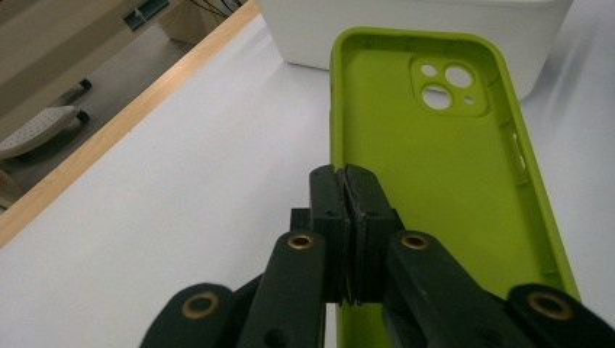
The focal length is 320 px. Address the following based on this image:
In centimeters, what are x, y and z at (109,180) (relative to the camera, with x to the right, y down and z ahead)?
(-22.2, 0.7, 34.9)

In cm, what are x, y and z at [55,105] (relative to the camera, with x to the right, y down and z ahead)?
(-132.6, -36.2, 164.0)

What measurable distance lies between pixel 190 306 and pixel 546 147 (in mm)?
269

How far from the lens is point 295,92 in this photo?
0.35 m

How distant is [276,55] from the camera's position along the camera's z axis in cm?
40.2

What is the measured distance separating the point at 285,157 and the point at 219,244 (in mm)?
98

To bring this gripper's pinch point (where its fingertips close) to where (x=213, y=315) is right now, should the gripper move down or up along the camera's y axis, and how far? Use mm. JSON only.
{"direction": "down", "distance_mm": 17}

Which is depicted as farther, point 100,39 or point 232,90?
point 100,39

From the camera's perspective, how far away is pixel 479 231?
0.314 ft

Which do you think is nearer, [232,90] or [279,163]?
[279,163]

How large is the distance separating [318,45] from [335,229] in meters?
0.29

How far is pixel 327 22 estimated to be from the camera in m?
0.29

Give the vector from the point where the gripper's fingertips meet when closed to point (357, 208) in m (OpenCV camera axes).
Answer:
(0.003, 0.001, -0.034)

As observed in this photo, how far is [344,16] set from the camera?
0.901 feet

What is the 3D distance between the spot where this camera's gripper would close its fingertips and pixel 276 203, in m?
0.16

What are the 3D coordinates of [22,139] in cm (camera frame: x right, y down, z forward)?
(-137.9, -16.4, 150.7)

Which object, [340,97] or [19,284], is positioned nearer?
[340,97]

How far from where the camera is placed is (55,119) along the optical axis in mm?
1537

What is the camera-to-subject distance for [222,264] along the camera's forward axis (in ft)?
0.82

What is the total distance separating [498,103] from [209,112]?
317 millimetres

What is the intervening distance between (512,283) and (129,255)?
292mm

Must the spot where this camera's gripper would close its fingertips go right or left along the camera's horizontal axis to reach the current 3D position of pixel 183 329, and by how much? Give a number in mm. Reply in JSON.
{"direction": "left", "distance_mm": 30}

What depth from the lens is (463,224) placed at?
0.316ft

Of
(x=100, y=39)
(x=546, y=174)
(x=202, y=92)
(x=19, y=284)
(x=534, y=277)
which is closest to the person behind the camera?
(x=534, y=277)

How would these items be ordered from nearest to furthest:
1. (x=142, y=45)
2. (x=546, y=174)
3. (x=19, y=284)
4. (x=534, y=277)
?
(x=534, y=277), (x=546, y=174), (x=19, y=284), (x=142, y=45)

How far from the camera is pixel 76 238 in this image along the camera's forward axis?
310 mm

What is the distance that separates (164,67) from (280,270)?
77.99 inches
